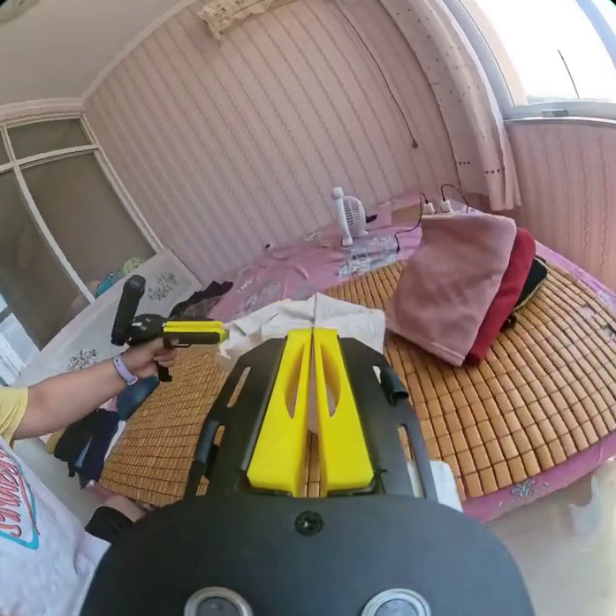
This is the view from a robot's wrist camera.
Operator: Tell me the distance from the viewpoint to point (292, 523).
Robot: 0.040 m
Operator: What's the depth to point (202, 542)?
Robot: 0.034 m
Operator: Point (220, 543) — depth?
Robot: 0.035 m
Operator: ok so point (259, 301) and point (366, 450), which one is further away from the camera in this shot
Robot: Point (259, 301)
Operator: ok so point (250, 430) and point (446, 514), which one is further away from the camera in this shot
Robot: Point (250, 430)
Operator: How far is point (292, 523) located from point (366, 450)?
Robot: 0.029 m
